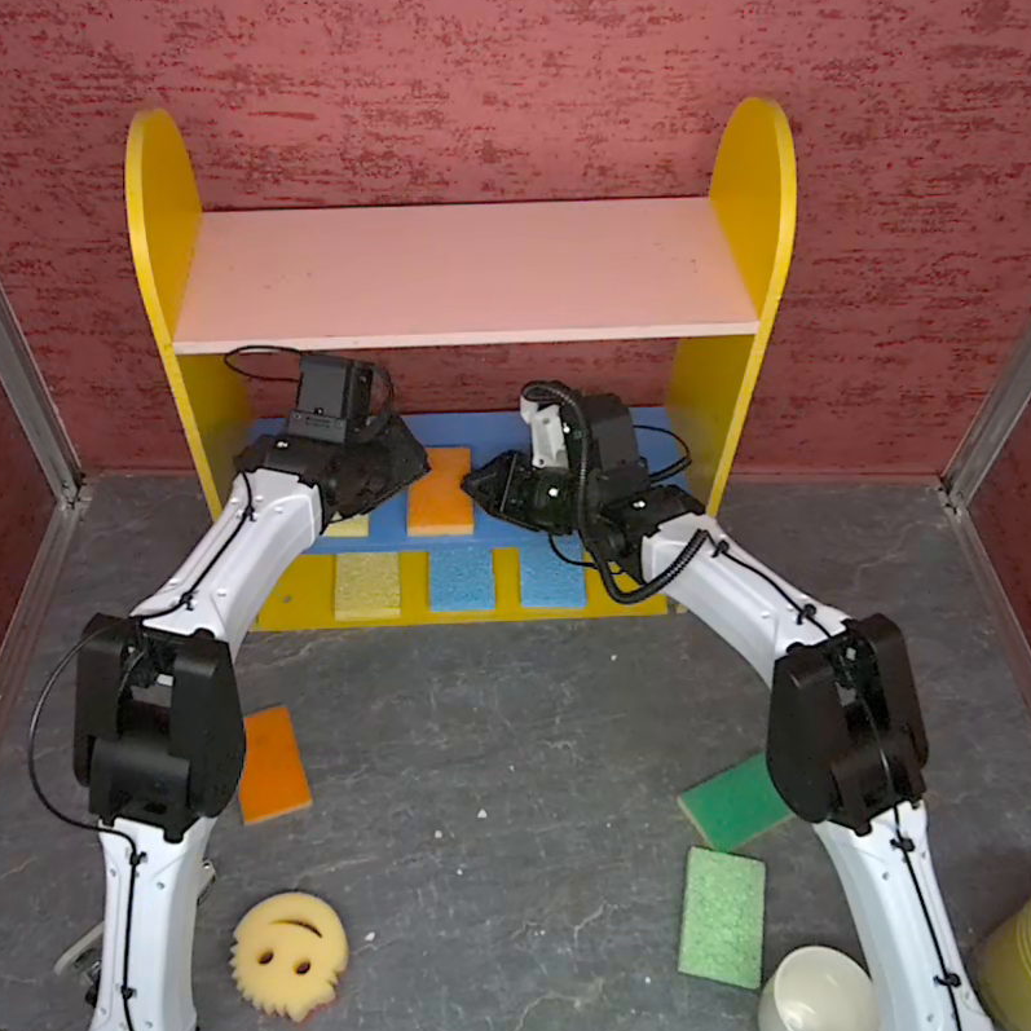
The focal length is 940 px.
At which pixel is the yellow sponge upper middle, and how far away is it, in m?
(365, 585), 1.102 m
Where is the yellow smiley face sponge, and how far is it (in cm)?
(295, 937), 82.7 cm
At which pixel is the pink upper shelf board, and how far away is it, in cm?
(514, 272), 83.2 cm
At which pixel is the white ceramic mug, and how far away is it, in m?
(819, 1004), 0.819 m
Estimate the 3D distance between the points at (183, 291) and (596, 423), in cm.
37.6
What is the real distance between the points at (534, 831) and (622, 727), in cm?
15.3
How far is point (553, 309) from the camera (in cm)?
80.0
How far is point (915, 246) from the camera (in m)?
1.016
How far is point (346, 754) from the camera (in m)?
0.978
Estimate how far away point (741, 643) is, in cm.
69.3
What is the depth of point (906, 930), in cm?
64.3
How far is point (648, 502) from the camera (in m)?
0.797
